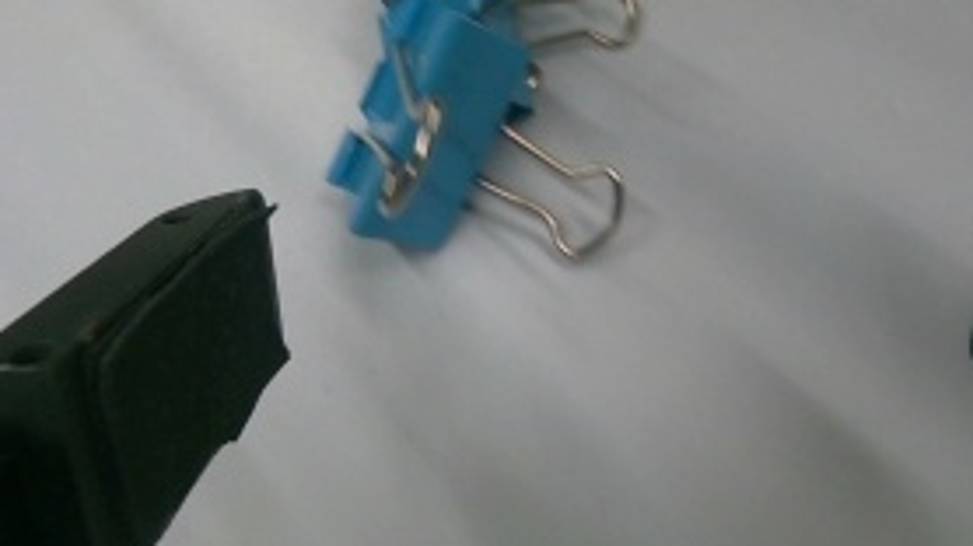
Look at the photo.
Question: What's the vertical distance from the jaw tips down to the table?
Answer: 1.0 inches

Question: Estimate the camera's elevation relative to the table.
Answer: 4.8 inches

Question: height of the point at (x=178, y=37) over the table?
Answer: 0.0 inches

